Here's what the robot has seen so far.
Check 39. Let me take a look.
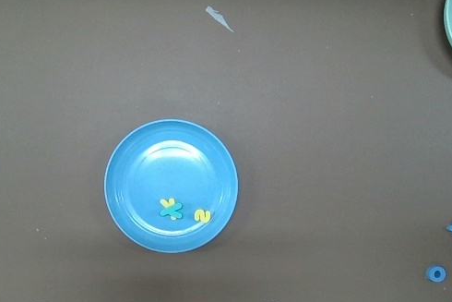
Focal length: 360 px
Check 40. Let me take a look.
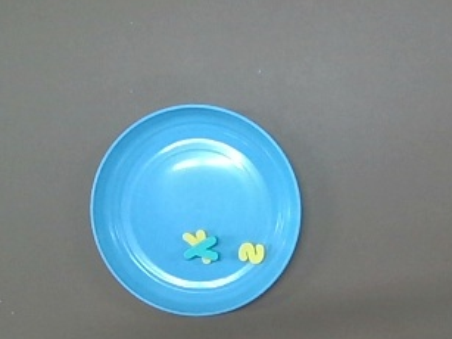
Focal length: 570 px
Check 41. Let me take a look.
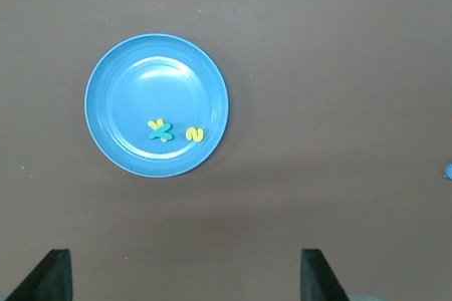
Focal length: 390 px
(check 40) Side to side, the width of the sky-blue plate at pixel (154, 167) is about 7.8 inches.
